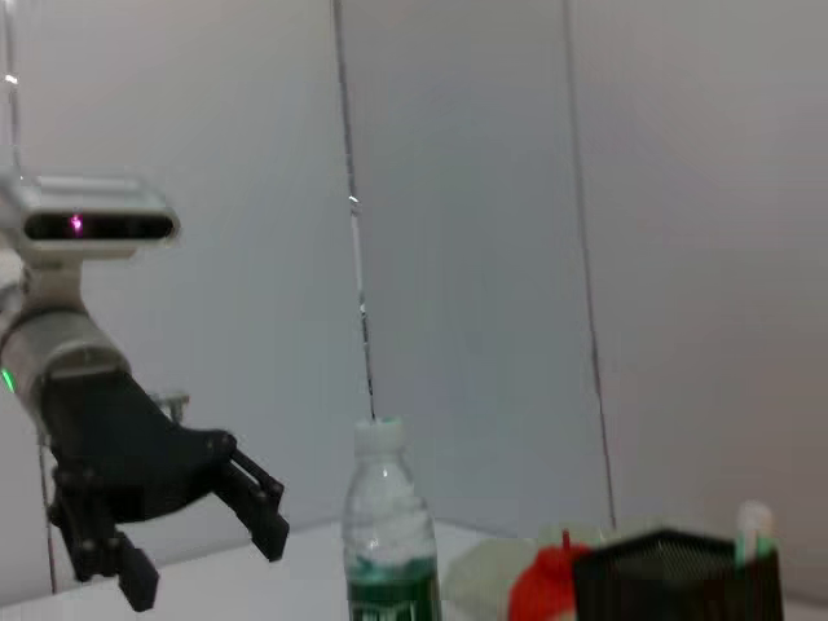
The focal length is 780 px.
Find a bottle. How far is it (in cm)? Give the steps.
Location: (387, 531)
Endpoints: (342, 524), (431, 518)
Apparent size = sqrt((431 - 342)^2 + (524 - 518)^2) = 89 px
Physical size ≈ 5.7 cm
Depth = focal length * physical size / apparent size = 780 * 5.7 / 89 = 50.0 cm
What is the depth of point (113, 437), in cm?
39.5
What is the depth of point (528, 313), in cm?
81.1
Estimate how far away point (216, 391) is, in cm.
96.3
